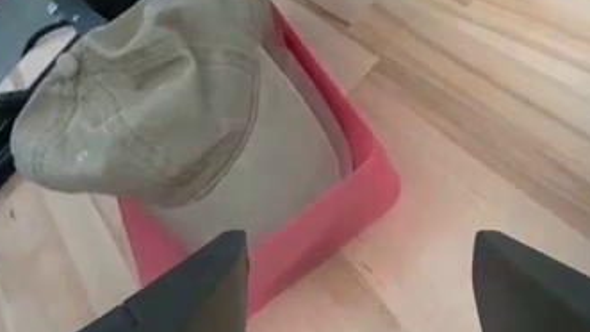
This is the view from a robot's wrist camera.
Tell me the sideways offset of the tan hat at (175, 118) relative to the end effector. Use m. Use signs: + is right.
-0.096

From the fingertips, how far forward (along the gripper axis) is the tan hat at (175, 118)? Use m.
0.250

Give the distance from the end effector fingertips to the shallow pink tray at (337, 216). Use m.
0.261

